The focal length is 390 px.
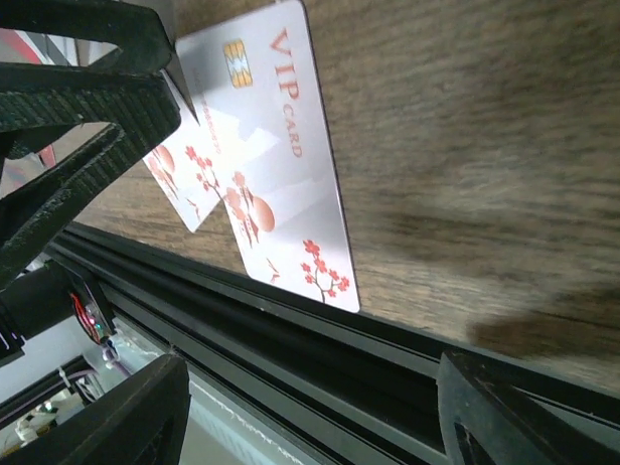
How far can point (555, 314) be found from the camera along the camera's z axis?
7.8cm

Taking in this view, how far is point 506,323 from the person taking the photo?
0.087 meters

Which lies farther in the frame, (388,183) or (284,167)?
(284,167)

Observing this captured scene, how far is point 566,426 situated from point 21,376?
0.827 metres

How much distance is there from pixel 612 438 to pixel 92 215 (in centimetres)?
30.1

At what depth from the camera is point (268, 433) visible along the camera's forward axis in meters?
0.218

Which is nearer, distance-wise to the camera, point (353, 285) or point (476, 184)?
point (476, 184)

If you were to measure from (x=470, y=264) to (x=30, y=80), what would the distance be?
104 mm

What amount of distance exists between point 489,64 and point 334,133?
3.8cm

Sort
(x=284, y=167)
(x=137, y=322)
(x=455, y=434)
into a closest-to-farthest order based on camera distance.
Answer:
1. (x=455, y=434)
2. (x=284, y=167)
3. (x=137, y=322)

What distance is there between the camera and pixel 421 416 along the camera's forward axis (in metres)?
0.130

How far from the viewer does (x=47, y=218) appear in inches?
4.22

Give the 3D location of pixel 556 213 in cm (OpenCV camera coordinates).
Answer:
(4.4, -0.3, 7.0)

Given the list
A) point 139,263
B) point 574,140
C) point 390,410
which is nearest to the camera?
point 574,140

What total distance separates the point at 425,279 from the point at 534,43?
0.180 feet

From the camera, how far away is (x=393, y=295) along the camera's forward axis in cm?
10.7

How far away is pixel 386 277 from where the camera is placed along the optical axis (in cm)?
10.5

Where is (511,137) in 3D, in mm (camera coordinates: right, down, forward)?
(36, -17, 69)

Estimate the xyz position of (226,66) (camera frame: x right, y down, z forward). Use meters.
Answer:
(-0.023, -0.047, 0.111)

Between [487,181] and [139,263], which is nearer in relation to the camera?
[487,181]

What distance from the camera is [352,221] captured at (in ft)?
0.344

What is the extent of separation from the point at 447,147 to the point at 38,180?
107 millimetres

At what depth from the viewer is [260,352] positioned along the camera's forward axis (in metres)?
0.182
